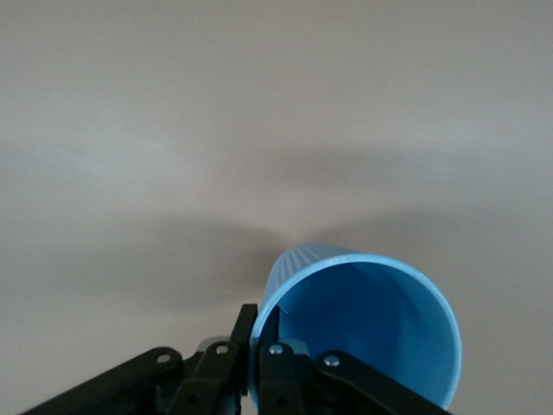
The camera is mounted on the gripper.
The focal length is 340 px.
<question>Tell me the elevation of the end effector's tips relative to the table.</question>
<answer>10.8 centimetres.</answer>
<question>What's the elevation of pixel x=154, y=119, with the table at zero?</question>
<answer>0.0 centimetres.</answer>
